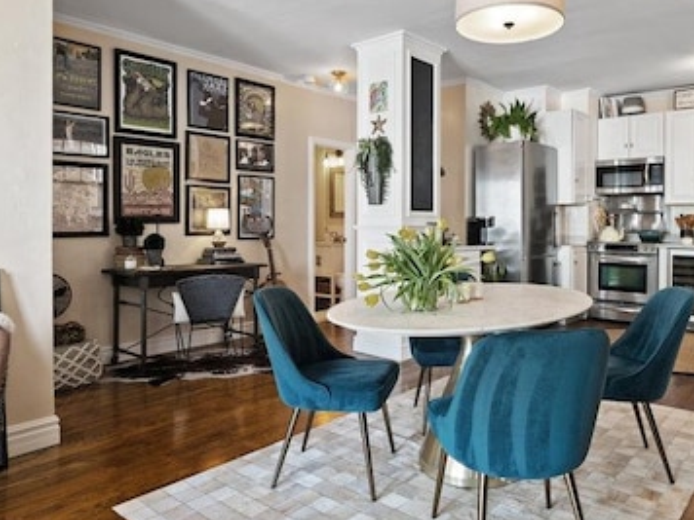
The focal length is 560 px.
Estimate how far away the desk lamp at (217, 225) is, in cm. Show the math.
Edges: (217, 207), (218, 247)
True size ≈ 36.9 cm
Size in pixels = √((218 - 217)² + (247 - 207)²) = 40 px
Depth = focal length × true size / size in pixels = 560 × 36.9 / 40 = 516.6 cm
